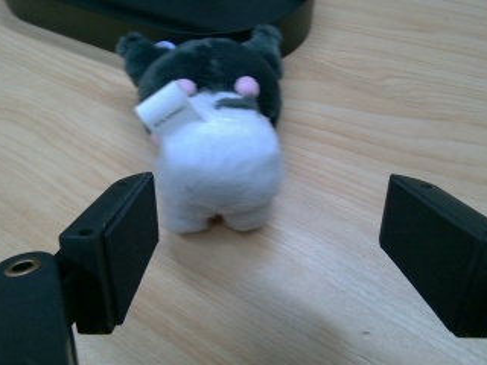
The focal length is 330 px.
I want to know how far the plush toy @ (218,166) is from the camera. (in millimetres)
approx. 116 millimetres
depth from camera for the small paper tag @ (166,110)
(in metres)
approx. 0.11 metres
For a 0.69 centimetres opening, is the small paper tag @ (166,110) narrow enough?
no
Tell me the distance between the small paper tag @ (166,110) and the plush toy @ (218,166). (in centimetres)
approx. 3 centimetres
